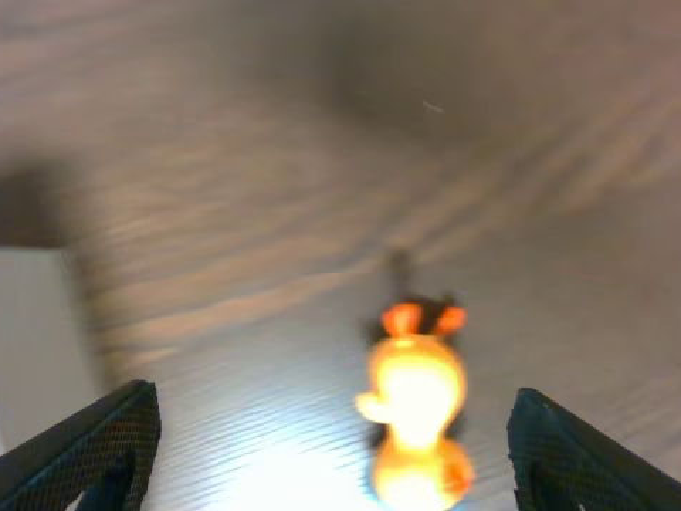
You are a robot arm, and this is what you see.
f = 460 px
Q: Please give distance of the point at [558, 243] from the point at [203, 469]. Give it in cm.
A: 26.7 centimeters.
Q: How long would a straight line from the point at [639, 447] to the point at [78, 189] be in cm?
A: 39.4 centimeters.
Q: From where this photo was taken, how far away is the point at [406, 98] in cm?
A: 29.6 centimeters.
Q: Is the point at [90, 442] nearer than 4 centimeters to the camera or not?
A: No.
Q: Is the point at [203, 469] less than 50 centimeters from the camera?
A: Yes.
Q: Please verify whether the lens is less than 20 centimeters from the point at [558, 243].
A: No.
